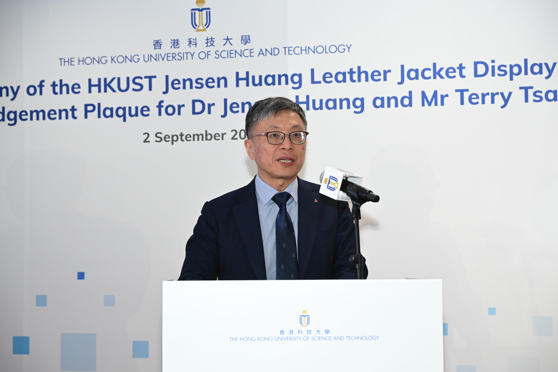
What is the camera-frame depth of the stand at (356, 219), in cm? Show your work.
Opposite edges: (353, 186), (360, 279)
True span parallel to the image plane ≈ 25.4 cm
Span in pixels = √((360 − 353)² + (279 − 186)²) = 93 px
Focal length ≈ 1140 px
Distance from the camera = focal length × true span ÷ span in pixels = 1140 × 25.4 ÷ 93 = 311.4 cm
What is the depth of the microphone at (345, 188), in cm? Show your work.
Opposite edges: (321, 183), (379, 196)
True span parallel to the image plane ≈ 16.4 cm
Span in pixels = √((379 − 321)² + (196 − 183)²) = 59 px
Distance from the camera = focal length × true span ÷ span in pixels = 1140 × 16.4 ÷ 59 = 316.9 cm
